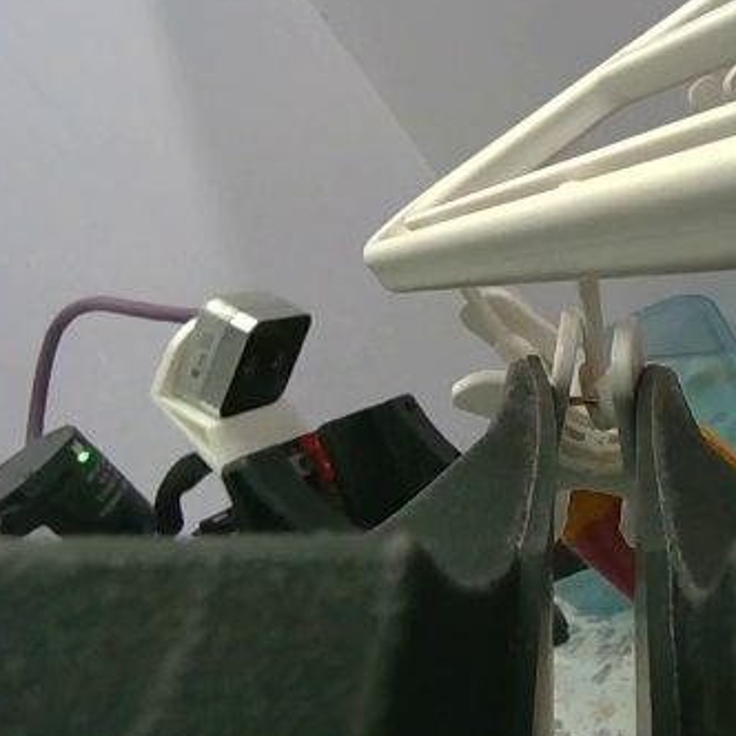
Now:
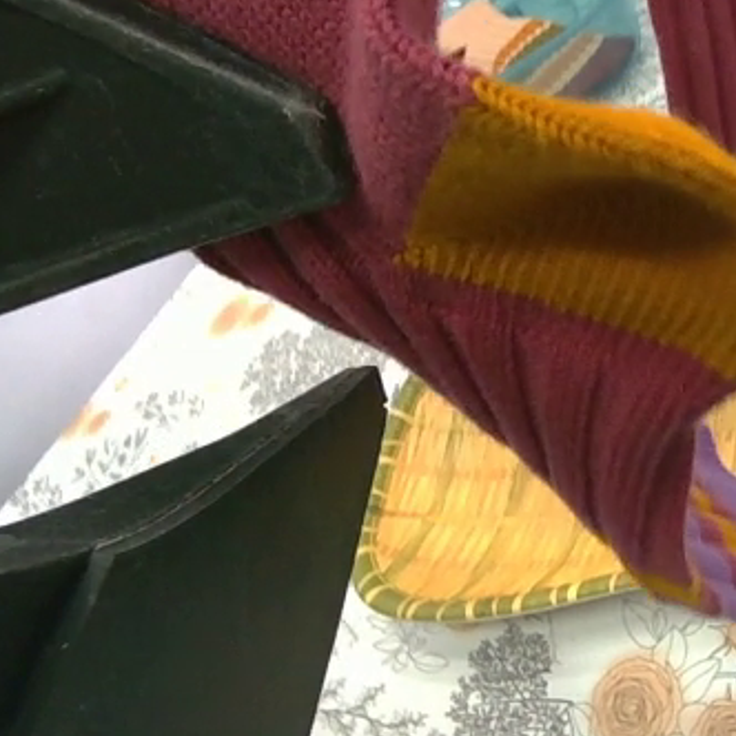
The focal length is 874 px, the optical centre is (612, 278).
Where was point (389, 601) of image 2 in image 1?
out of view
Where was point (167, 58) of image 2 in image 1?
out of view
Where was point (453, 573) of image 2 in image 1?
out of view
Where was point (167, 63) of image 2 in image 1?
out of view
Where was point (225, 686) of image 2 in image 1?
on the gripper
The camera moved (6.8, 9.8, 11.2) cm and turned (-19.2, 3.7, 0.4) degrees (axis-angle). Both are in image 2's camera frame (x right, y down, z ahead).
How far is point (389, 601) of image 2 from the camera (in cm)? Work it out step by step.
Match in image 1: out of view, so can't triangulate
Depth ≈ 38.9 cm
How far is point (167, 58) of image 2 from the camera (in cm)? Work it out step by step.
Match in image 1: out of view, so can't triangulate
Depth ≈ 9.5 cm
